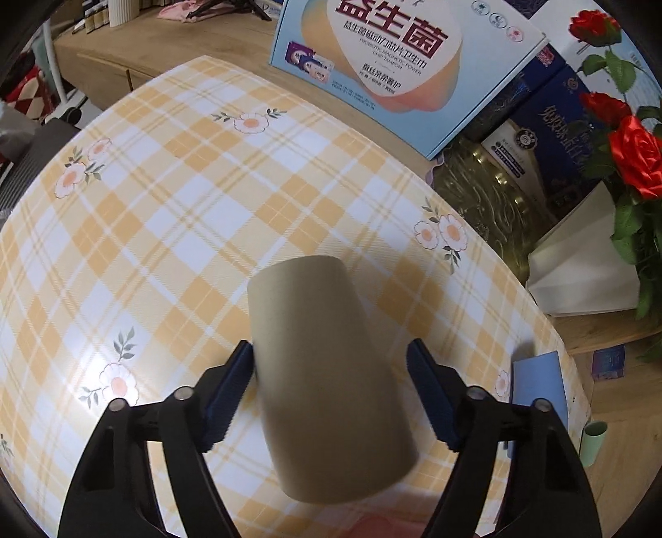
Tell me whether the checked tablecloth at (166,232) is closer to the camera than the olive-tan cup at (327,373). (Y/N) N
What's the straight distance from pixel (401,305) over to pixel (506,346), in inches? 5.7in
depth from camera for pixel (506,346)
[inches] 8.3in
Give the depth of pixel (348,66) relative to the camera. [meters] 0.232m
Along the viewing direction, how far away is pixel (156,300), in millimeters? 129mm
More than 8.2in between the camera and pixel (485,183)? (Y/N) Y
